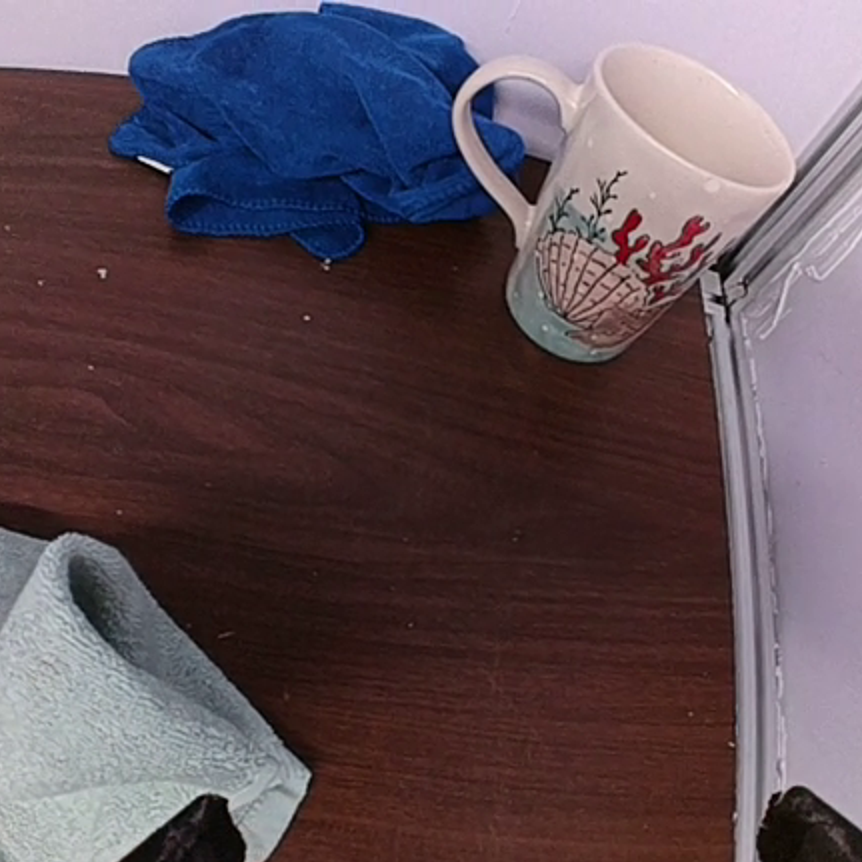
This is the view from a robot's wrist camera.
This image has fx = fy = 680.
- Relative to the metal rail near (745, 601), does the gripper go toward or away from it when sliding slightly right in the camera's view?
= toward
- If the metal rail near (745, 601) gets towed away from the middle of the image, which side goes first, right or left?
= right
